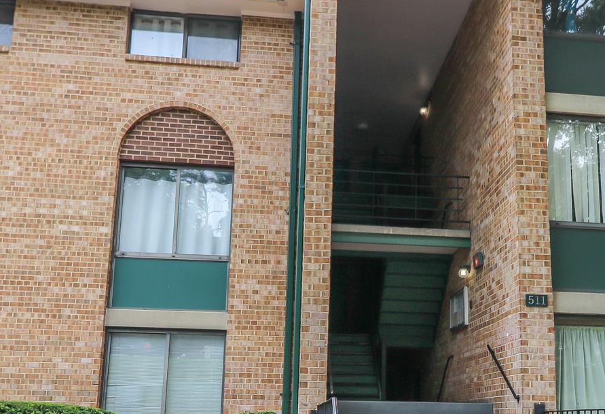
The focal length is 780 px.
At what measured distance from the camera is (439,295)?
1326 cm

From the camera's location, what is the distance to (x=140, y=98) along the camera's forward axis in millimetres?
12896

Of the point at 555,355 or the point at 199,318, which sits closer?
the point at 555,355

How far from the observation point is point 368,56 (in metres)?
15.0

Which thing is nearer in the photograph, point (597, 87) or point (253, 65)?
point (597, 87)

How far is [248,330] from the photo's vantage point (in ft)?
38.8

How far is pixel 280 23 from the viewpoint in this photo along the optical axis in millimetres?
13279

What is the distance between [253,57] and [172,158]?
83.1 inches

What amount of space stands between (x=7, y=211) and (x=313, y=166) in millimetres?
4951

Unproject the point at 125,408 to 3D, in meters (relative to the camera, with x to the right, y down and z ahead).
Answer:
(-2.55, 2.96, 11.66)

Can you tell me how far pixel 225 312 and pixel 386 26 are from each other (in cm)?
570

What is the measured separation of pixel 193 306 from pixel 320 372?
321 centimetres

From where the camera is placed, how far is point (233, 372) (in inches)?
458

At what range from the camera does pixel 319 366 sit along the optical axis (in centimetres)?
950

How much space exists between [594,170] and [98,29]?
8.04 metres

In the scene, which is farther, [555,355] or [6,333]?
[6,333]

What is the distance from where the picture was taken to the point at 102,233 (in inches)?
482

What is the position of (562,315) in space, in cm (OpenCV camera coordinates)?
(326, 136, 931)

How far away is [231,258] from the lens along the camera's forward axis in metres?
12.2

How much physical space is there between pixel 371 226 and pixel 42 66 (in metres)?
5.63

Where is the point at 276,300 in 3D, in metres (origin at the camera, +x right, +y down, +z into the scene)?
(-0.37, 1.45, 11.99)
